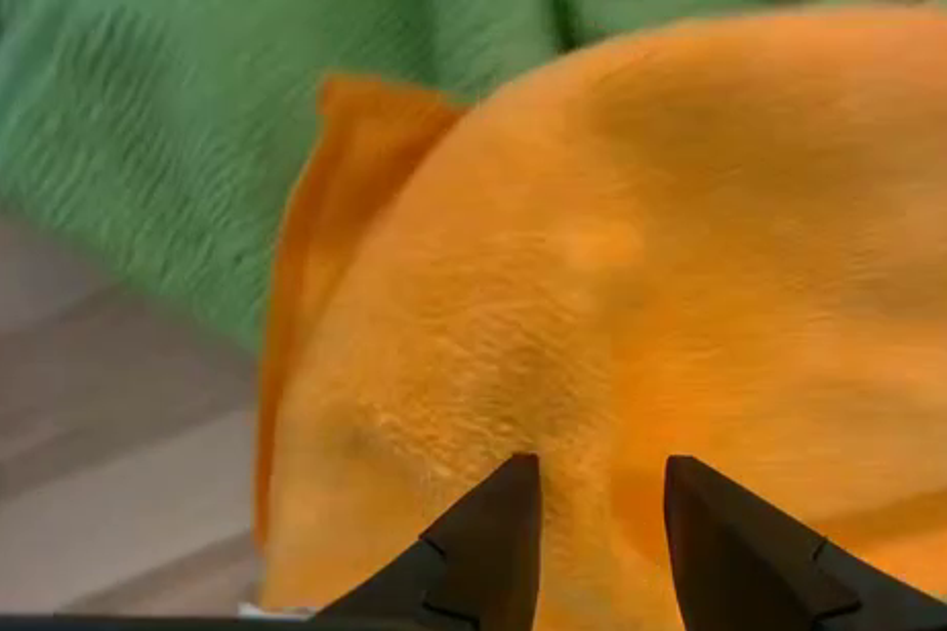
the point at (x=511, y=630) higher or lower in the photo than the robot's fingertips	Lower.
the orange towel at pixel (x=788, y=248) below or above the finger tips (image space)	Above.
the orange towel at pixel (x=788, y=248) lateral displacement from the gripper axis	Right by 1 inch.
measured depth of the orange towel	4 inches.
